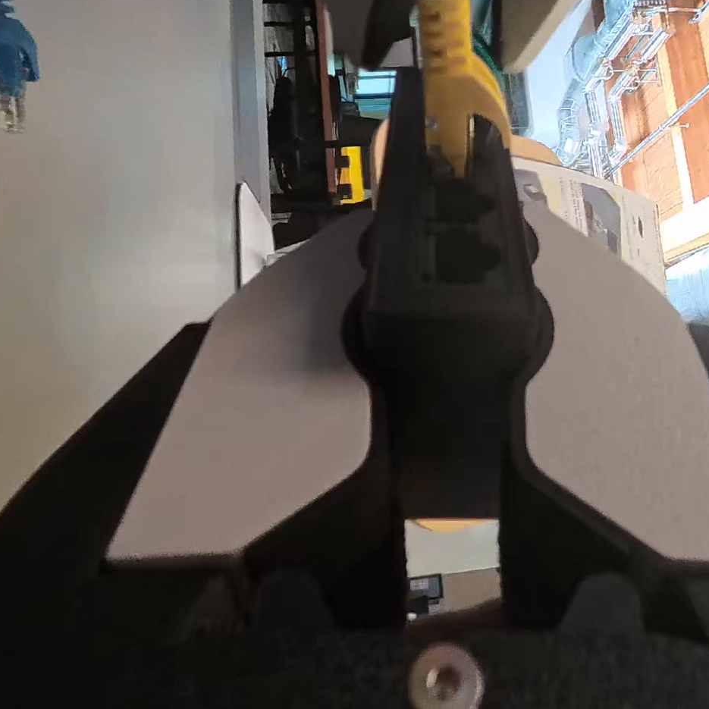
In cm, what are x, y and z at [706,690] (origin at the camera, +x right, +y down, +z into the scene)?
(2.9, 2.7, 5.0)

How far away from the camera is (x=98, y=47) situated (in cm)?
24.3

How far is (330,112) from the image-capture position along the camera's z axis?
2371 millimetres

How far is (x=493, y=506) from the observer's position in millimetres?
103

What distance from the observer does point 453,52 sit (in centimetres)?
8.8

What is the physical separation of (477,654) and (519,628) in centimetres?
4.7

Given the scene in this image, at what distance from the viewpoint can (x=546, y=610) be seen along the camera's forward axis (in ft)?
0.276

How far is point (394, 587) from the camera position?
0.092 metres

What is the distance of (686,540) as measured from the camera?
63 mm

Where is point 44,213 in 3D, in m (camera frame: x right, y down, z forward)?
(-0.093, -0.046, 0.203)

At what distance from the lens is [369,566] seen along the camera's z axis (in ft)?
0.279

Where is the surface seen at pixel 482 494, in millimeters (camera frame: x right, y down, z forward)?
(22, 22, 101)

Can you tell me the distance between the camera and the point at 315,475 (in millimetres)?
75
